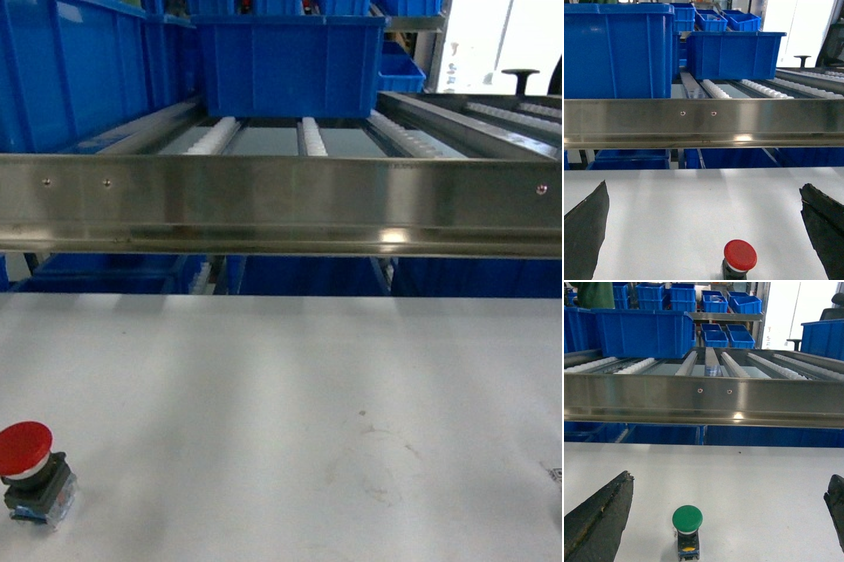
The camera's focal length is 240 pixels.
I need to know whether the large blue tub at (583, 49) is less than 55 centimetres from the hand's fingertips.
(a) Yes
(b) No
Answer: (a)
